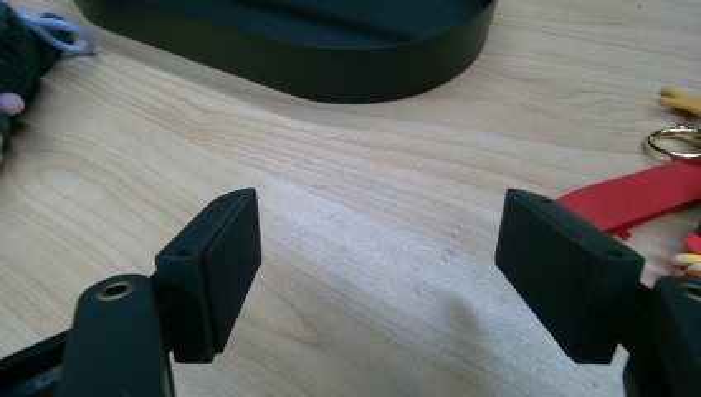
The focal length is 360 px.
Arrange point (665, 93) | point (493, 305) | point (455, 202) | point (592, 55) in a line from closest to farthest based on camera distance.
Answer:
point (493, 305) < point (455, 202) < point (665, 93) < point (592, 55)

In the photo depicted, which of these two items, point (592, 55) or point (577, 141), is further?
point (592, 55)

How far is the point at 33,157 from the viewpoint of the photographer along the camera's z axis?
0.544 ft

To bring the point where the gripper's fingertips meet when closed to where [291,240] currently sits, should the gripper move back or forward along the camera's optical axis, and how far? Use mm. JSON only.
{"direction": "forward", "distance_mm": 22}

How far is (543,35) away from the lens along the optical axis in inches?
7.92

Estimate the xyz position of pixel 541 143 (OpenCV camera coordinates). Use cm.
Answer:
(8.3, -2.4, 15.6)

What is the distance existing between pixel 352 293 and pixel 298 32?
0.160m

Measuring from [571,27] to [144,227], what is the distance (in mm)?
244

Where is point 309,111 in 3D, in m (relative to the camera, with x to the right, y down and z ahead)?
(-0.019, -0.042, 0.174)

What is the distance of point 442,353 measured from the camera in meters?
0.110

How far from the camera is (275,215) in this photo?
0.462 feet

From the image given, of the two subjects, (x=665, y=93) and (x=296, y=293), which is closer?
(x=296, y=293)

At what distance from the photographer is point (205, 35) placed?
0.179m

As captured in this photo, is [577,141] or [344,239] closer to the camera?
[344,239]

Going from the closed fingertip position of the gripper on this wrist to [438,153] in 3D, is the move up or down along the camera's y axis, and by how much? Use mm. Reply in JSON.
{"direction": "up", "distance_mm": 26}

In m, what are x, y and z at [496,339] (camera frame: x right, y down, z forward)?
(0.046, 0.044, 0.111)

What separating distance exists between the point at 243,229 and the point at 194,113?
0.381 feet

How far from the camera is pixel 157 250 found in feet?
0.442

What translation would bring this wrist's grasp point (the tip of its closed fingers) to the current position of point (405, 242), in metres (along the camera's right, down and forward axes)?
(0.012, 0.010, 0.019)

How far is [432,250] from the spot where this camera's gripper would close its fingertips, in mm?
29

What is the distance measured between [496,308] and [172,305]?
9.6 cm

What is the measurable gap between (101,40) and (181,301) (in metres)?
0.229

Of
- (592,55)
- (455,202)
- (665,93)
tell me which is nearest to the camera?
(455,202)

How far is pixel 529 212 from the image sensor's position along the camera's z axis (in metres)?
0.084

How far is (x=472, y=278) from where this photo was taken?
0.122 metres

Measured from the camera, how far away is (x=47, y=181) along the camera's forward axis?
6.19 inches
